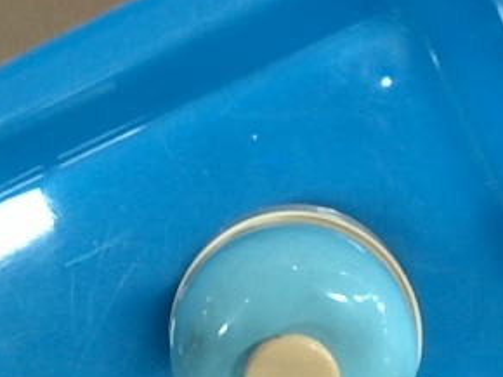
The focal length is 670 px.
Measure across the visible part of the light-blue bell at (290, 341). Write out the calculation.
Real size ~ 5.7 cm
Edge pixels: (170, 341), (420, 341)
Size in pixels = 420 - 170 = 250 px
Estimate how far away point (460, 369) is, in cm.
17.7
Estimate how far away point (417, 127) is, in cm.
17.7
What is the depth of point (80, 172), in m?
0.18
